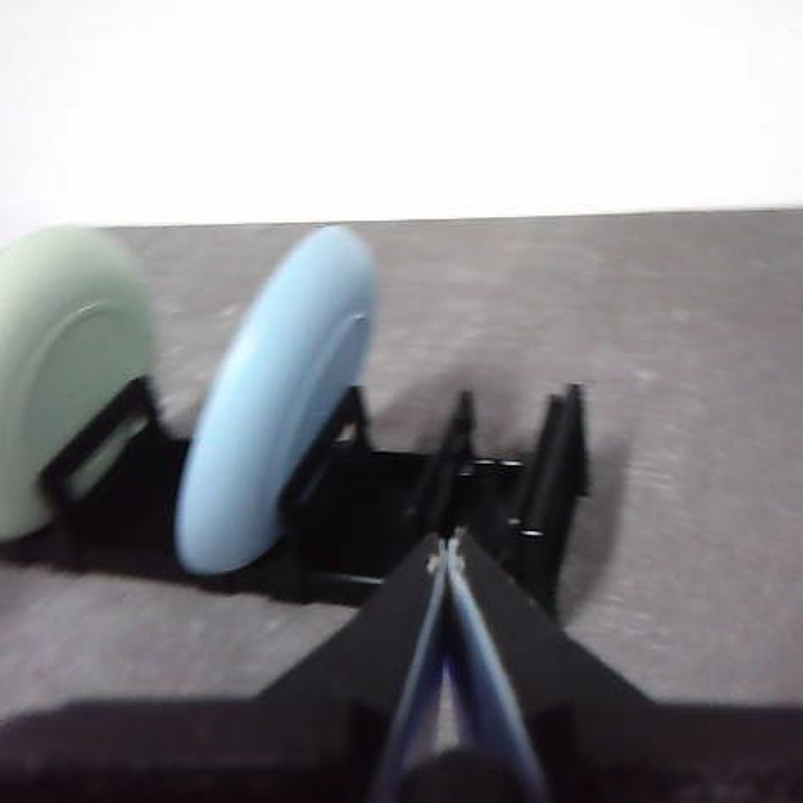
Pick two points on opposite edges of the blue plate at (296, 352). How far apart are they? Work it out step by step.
True size ≈ 18.7 cm
Opposite edges: (190, 570), (356, 238)
Size in pixels = √((356 - 190)² + (570 - 238)²) = 371 px
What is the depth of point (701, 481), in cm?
45.9
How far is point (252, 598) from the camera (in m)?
0.449
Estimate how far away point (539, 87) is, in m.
0.723
